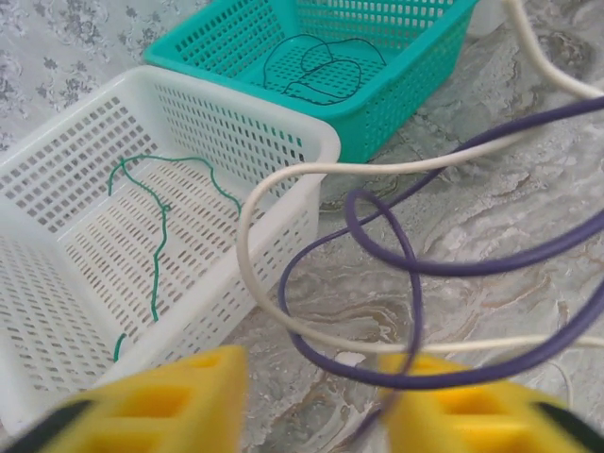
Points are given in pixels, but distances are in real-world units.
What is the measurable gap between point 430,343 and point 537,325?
7.1 cm

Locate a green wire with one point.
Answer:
[156,274]

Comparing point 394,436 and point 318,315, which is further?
point 318,315

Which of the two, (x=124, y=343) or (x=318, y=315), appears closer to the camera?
(x=318, y=315)

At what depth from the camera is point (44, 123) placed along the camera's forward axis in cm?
41.3

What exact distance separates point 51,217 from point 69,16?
0.757ft

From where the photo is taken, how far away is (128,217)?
1.416 ft

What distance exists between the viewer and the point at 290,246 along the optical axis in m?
0.30

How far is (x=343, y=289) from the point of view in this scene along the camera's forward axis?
11.99 inches

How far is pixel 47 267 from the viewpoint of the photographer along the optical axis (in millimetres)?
383

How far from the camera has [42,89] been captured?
1.397 feet

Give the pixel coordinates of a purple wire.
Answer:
(491, 265)

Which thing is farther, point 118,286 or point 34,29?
point 34,29

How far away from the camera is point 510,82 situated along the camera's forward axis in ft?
1.31

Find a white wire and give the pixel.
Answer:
(377,168)

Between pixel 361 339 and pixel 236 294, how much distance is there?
98mm

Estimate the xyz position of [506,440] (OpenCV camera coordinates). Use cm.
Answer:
(3.1, 3.3, 5.7)

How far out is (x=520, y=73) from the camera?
15.86 inches

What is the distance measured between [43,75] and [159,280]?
285mm

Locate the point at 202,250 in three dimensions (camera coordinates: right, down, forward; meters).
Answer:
(-0.103, 0.023, 0.366)
